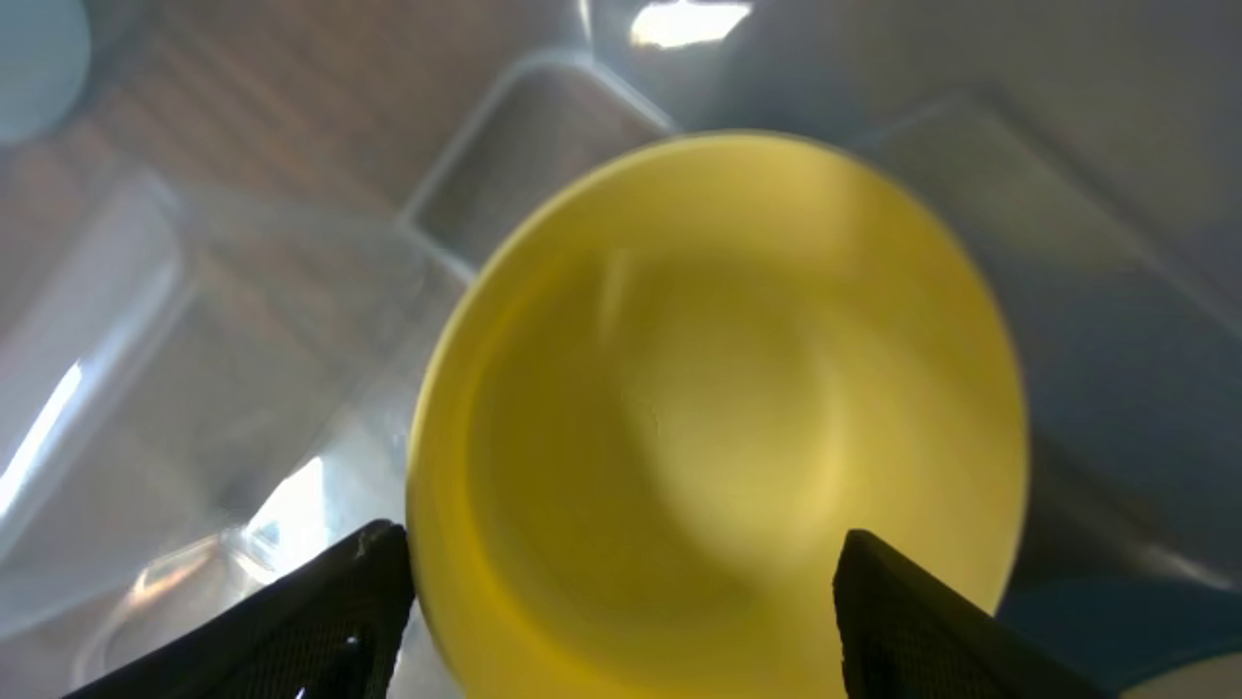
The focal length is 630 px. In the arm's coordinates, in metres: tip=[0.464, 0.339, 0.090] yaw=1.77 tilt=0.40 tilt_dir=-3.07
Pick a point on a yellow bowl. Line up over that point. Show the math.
Yellow bowl: pixel (719, 428)
Spot straight below the gripper: (604, 491)
Gap right in the picture ≈ 0.026 m
Gap up in the picture ≈ 0.014 m
Picture right, in the arm's axes = (cos(yaw), sin(yaw)) = (cos(1.77), sin(1.77)) = (-0.198, 0.980)
Picture up, in the arm's axes = (-sin(yaw), cos(yaw)) = (-0.980, -0.198)
Move = gap right × picture right + gap up × picture up = 0.026 × (-0.198, 0.980) + 0.014 × (-0.980, -0.198) = (-0.019, 0.023) m
Goal = tip + move = (0.464, 0.339) + (-0.019, 0.023) = (0.445, 0.362) m
Length of the move = √((-0.019)² + 0.023²) = 0.030 m
Lined up before moving (within 0.02 m)? 0.030 ≥ 0.02, so no
